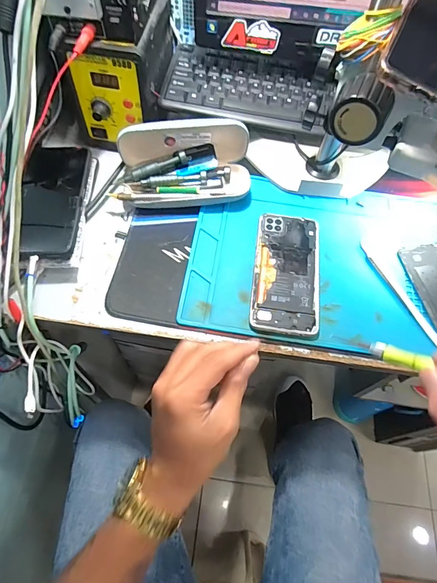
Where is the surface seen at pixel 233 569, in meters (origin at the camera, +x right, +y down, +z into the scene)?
(0.037, 0.674, 0.878)

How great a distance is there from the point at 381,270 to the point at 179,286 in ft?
0.793

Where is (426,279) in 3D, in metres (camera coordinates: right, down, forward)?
(0.246, -0.014, 0.429)

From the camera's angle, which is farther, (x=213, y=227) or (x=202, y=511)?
(x=202, y=511)

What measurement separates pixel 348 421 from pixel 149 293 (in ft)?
2.732

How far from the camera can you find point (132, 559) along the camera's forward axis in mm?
294

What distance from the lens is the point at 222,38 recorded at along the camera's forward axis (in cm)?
46.2

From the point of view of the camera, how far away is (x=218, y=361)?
30.3 cm

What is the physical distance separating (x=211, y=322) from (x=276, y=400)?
72.6 centimetres

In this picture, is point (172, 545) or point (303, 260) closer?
point (303, 260)

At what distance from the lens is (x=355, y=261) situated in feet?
1.436

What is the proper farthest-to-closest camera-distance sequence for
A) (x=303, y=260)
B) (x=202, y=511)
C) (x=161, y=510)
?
(x=202, y=511)
(x=303, y=260)
(x=161, y=510)

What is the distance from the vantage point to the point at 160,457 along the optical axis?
0.298 m

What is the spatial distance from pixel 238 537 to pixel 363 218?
2.716 ft

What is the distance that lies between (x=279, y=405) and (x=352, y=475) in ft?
1.835

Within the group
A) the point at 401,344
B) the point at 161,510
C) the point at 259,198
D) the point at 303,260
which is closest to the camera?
the point at 161,510

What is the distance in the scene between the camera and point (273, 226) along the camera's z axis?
446 millimetres

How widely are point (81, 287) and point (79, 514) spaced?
0.920 ft

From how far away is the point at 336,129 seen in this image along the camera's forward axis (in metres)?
0.347

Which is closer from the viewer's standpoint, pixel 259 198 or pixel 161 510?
pixel 161 510

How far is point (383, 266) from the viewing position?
1.431 feet

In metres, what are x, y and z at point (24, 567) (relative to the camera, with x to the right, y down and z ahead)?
(-0.305, 0.434, 0.568)

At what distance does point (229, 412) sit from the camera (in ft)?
0.984
